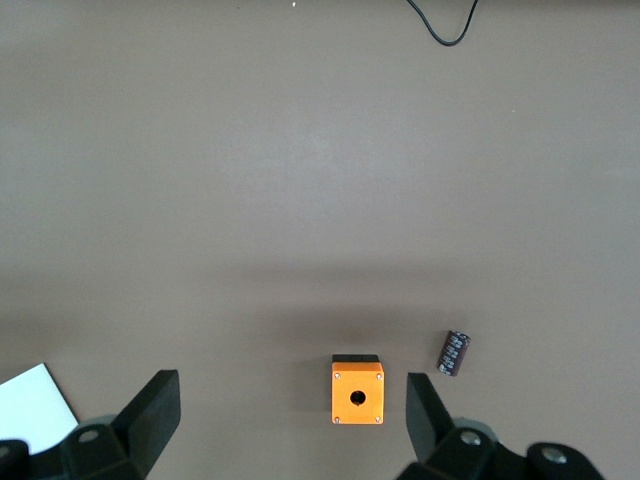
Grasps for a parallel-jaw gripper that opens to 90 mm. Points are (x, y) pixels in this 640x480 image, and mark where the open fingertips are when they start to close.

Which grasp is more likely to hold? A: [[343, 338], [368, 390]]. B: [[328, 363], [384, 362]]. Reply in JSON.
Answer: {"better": "B", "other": "finger_hits_object"}

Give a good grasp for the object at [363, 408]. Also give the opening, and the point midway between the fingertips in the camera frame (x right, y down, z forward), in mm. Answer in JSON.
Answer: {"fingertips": [[325, 387], [386, 387]], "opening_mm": 90, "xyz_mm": [50, 215, 568]}

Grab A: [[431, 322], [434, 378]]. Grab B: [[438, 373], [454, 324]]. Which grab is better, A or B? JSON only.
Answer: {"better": "B", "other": "slips"}

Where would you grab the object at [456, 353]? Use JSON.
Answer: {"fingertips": [[451, 378], [453, 322]]}

